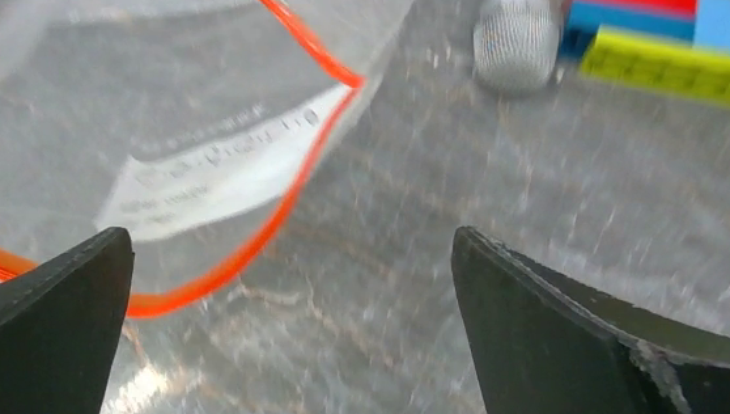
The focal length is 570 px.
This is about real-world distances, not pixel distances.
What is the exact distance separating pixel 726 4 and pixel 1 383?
0.374 m

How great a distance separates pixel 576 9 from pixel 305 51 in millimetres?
158

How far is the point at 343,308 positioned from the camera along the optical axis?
0.302m

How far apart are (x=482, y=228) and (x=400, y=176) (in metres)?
0.052

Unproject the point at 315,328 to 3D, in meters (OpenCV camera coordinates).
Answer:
(-0.026, 0.063, 0.299)

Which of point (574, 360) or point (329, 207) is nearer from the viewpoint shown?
point (574, 360)

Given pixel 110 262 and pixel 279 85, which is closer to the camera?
pixel 110 262

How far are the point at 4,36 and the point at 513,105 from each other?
13.47 inches

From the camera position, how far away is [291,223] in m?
0.315

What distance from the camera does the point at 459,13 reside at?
1.183 ft

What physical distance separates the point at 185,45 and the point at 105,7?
71 millimetres

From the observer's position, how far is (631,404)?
7.6 centimetres

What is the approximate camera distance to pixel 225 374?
291 millimetres

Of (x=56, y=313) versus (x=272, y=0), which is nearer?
(x=56, y=313)

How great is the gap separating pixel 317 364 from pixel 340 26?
0.207 m

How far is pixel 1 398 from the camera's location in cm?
7.9

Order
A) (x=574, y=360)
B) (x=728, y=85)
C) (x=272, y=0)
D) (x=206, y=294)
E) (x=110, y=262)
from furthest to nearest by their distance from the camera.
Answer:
(x=272, y=0) → (x=728, y=85) → (x=206, y=294) → (x=110, y=262) → (x=574, y=360)

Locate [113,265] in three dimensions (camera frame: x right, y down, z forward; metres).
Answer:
(-0.059, 0.014, 0.128)

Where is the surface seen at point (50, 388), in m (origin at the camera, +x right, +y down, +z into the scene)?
(-0.056, 0.032, 0.096)

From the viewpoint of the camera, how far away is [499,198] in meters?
0.321

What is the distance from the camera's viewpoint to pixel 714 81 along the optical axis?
0.324 m

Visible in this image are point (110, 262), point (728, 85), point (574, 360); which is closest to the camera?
point (574, 360)

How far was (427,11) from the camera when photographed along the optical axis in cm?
36.2
